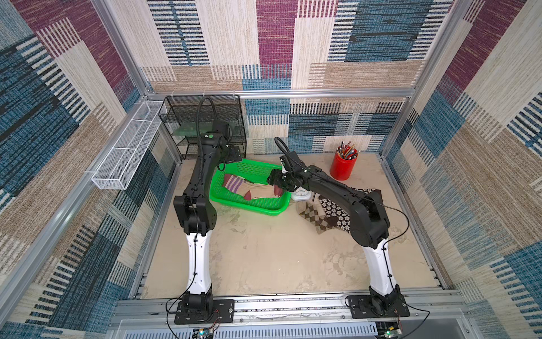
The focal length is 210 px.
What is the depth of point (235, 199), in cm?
103.7
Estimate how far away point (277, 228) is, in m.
0.95
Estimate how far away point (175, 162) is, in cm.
124.5
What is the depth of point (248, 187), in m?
1.04
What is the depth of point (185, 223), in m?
0.61
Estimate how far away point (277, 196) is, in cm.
101.5
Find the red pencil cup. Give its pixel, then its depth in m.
(342, 164), 1.036 m
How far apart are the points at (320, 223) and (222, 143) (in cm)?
55.2
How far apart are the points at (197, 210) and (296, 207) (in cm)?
53.0
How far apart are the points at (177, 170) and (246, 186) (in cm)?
45.9
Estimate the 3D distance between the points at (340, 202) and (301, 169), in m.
0.20
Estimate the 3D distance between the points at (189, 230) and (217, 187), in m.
0.42
